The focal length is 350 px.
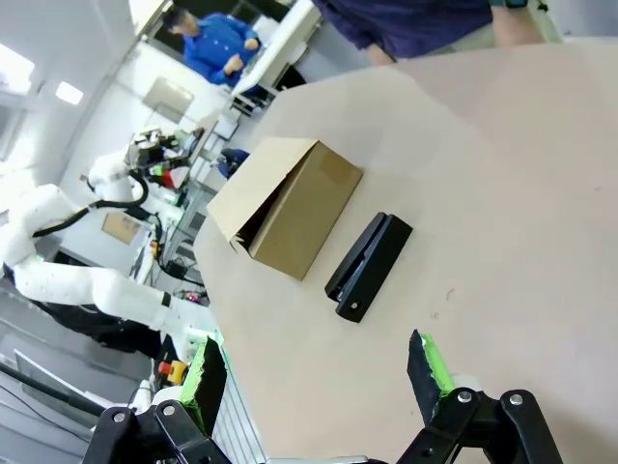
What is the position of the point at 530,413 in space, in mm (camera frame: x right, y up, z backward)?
(65, -51, -80)

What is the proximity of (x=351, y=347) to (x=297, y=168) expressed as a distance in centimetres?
24.4

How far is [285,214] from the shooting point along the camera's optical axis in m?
0.472

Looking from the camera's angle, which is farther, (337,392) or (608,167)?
(337,392)

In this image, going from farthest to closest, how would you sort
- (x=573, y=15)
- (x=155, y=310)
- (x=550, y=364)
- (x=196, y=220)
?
(x=196, y=220) > (x=573, y=15) > (x=155, y=310) > (x=550, y=364)

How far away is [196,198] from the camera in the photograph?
7.952 ft

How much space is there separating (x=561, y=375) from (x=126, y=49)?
20.834 feet

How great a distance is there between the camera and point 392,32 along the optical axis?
1.870 ft

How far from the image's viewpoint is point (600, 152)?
0.216 metres

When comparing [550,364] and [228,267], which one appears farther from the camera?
[228,267]

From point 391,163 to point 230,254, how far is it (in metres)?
0.478

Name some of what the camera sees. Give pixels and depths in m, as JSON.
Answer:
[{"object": "box", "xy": [284, 207], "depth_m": 0.468}, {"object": "black stapler", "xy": [367, 264], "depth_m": 0.363}]

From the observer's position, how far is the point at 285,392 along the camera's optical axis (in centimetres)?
42.6

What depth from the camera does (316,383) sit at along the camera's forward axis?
0.389 m

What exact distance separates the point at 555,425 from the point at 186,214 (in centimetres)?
241.3

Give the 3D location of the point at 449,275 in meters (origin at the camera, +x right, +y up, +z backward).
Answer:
(0.130, -0.032, -0.308)

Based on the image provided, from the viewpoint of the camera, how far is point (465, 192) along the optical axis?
1.087 ft

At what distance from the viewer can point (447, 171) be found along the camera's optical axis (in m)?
0.365
